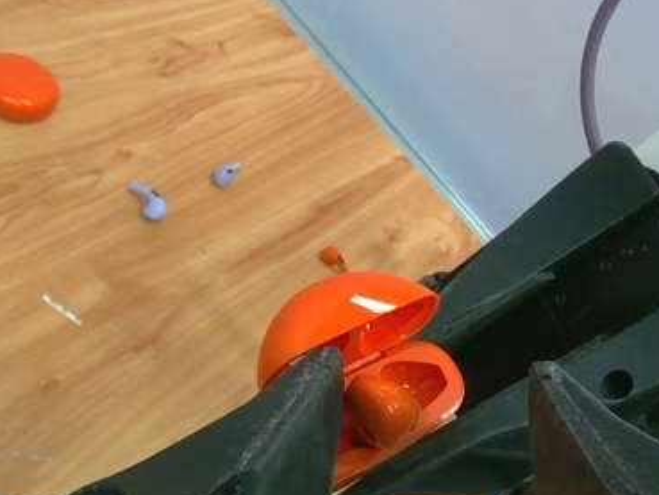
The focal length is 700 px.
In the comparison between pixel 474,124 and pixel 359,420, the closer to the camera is pixel 359,420.
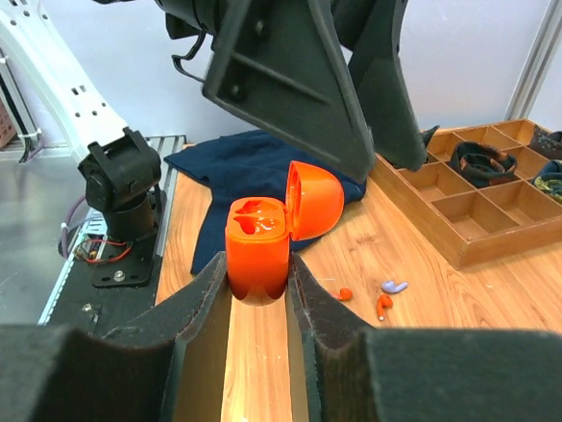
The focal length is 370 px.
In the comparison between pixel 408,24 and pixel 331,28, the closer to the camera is pixel 331,28.
